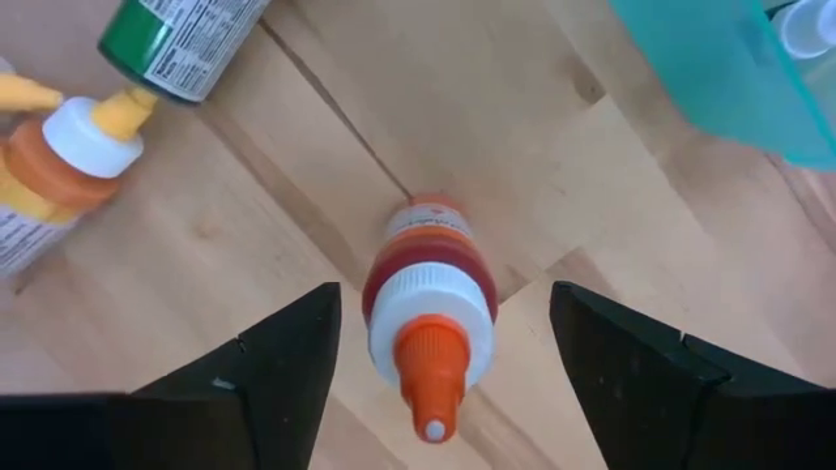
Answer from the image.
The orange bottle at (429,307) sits 0.6 inches from the gripper's fingertips.
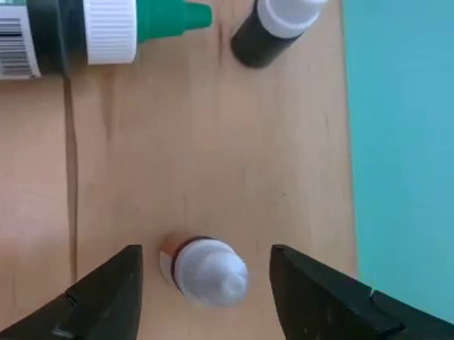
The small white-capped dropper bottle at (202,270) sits 0.3 inches from the gripper's fingertips.
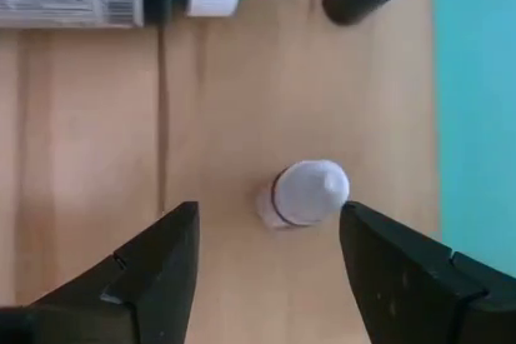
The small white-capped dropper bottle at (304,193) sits 0.5 inches from the gripper's fingertips.
